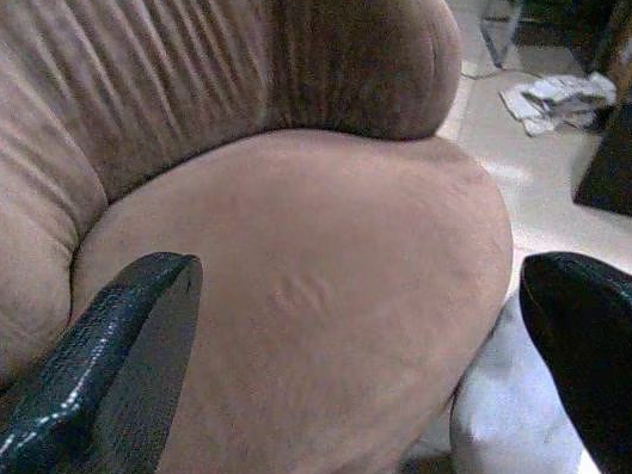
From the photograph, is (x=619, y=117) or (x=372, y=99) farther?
(x=619, y=117)

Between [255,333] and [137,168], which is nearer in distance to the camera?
[255,333]

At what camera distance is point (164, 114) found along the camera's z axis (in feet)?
2.35

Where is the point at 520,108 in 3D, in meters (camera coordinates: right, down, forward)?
(0.647, -0.409, 1.523)

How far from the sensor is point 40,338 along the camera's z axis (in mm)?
508

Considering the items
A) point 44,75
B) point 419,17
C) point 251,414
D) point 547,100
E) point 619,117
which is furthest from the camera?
point 547,100

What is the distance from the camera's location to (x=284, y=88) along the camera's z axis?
31.80 inches

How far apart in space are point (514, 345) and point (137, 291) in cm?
54.4

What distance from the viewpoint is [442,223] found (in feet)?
2.13

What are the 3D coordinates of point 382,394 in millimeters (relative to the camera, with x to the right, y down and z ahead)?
(69, 162, 502)

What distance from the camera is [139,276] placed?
8.2cm

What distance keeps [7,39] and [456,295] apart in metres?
0.60

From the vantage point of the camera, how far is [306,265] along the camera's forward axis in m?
0.58

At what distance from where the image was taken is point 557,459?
52.4 cm

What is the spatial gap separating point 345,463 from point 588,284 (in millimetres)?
456

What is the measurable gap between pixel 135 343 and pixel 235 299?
1.612 ft

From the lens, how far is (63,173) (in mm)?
612

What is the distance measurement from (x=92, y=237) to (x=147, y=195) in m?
0.10

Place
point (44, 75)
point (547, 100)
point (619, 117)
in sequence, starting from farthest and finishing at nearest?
point (547, 100), point (619, 117), point (44, 75)

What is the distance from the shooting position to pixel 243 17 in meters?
0.74

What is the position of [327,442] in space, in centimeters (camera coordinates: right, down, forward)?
(1.1, 20.0, 47.5)

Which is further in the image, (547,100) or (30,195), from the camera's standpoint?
(547,100)

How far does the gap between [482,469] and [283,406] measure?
0.23 m
